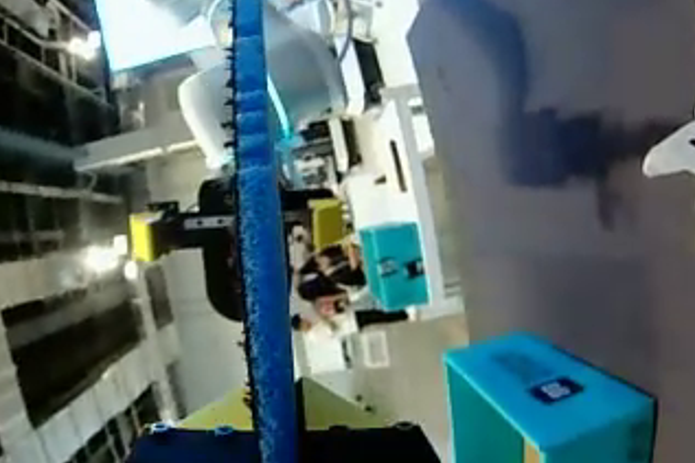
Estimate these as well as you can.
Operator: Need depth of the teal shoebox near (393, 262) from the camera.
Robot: The depth is 1.54 meters.
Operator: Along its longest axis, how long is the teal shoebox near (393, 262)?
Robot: I'd guess 0.29 meters.
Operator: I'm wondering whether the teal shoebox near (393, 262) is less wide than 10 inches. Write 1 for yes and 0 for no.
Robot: 1
